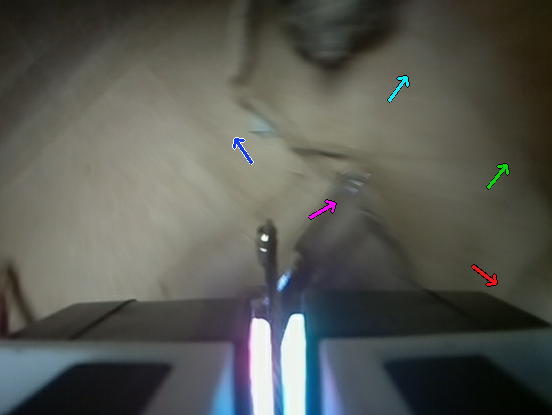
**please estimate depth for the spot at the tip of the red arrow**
approximately 11.1 cm

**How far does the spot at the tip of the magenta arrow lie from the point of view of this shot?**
approximately 11.1 cm

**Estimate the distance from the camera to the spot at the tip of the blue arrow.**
approximately 11.0 cm

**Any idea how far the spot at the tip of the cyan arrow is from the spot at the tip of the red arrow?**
approximately 7.6 cm

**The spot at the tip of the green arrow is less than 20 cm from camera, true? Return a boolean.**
true

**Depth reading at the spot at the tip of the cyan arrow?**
approximately 11.3 cm

